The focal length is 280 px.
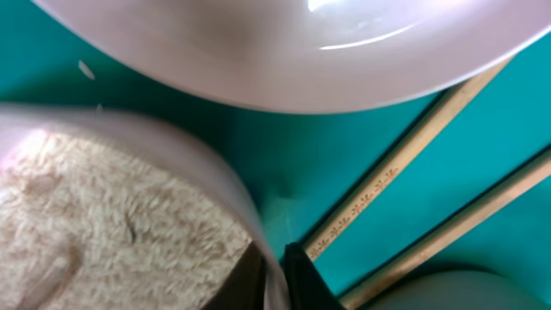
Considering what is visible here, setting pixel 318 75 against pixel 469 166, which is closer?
pixel 318 75

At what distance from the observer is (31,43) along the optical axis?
87 mm

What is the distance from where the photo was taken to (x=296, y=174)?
0.11 metres

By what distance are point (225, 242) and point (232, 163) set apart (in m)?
0.03

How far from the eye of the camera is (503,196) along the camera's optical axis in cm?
11.1

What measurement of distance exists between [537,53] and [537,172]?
0.04m

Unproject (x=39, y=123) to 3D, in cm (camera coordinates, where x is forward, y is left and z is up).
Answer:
(9.3, 7.9, 1.1)

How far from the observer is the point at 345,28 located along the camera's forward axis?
86mm

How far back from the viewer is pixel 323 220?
0.12 m

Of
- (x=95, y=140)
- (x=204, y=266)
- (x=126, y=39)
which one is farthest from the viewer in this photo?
(x=204, y=266)

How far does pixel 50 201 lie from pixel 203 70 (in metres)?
0.08

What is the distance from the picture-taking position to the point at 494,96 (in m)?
0.10

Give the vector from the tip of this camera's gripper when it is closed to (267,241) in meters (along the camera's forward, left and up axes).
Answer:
(0.022, 0.003, -0.002)

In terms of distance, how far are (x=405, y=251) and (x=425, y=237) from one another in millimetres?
10

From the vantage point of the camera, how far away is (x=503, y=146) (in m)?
0.10

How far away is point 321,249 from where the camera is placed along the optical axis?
115 mm

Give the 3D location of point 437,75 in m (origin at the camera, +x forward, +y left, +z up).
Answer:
(0.077, -0.045, 0.022)

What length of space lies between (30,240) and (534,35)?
175 mm

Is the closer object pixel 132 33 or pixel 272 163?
pixel 132 33

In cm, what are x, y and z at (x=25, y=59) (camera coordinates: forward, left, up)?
(8.8, 8.0, 3.1)

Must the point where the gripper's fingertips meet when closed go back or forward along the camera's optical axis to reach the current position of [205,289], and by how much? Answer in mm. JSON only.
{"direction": "forward", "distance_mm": 25}

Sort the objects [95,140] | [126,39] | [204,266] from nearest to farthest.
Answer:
[126,39] < [95,140] < [204,266]

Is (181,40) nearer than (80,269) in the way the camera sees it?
Yes

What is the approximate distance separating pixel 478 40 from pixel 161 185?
0.11m

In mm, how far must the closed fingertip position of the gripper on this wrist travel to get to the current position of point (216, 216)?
27

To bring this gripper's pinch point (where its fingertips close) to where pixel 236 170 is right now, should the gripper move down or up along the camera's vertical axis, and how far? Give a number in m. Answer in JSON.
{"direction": "up", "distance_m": 0.028}

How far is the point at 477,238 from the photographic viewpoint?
0.12 metres
